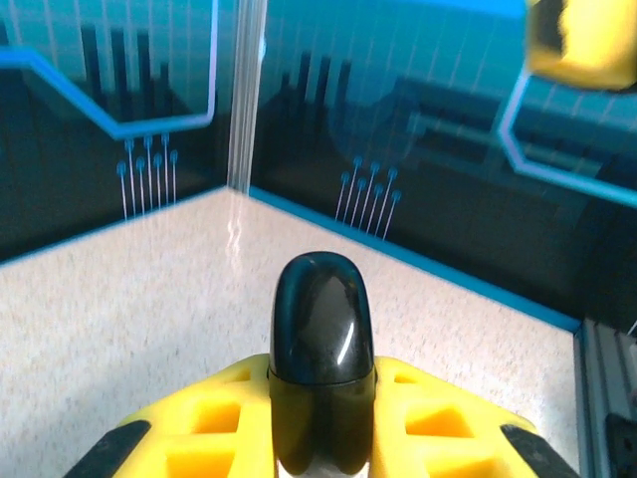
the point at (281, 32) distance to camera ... 735 millimeters
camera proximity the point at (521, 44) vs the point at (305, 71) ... The point at (521, 44)
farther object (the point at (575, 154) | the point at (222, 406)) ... The point at (575, 154)
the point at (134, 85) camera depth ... 608 millimeters
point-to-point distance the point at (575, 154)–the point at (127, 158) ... 706 millimeters
